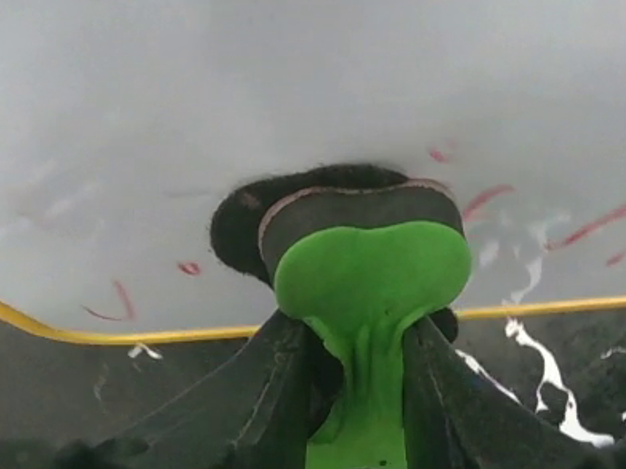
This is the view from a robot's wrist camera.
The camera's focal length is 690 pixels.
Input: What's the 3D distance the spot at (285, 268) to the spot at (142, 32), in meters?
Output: around 0.044 m
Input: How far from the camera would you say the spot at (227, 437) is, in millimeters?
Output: around 81 mm
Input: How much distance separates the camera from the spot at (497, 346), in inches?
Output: around 9.0 in
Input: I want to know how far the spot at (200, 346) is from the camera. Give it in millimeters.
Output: around 236 mm
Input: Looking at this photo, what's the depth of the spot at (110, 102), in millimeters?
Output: around 107 mm
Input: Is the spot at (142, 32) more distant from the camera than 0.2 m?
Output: no
